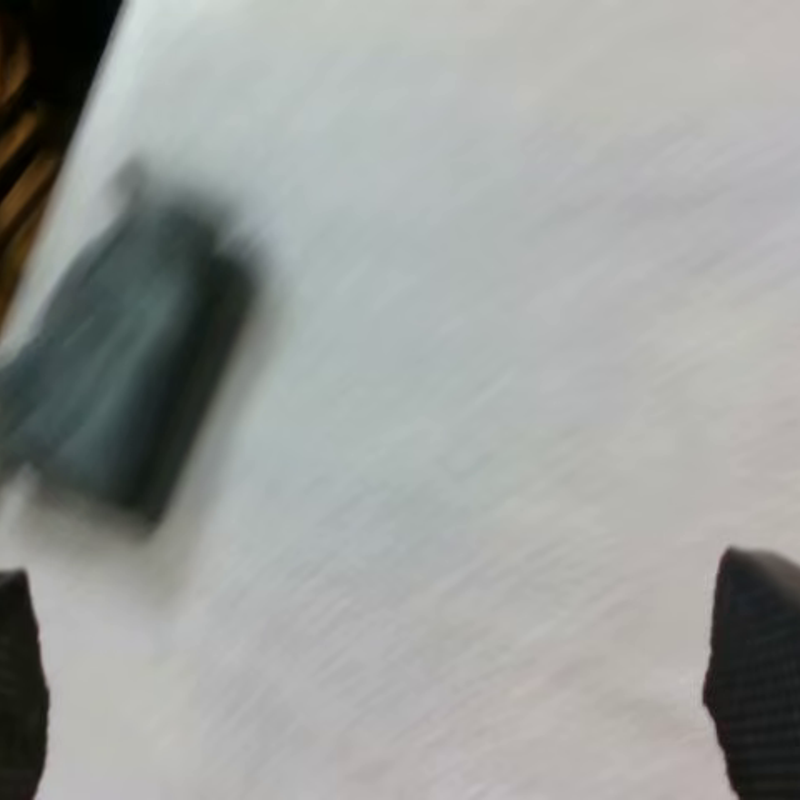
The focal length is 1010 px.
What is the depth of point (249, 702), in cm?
45.1
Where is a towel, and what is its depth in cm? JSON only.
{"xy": [110, 392], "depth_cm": 54.3}
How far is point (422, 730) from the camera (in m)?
0.387
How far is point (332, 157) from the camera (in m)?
0.520
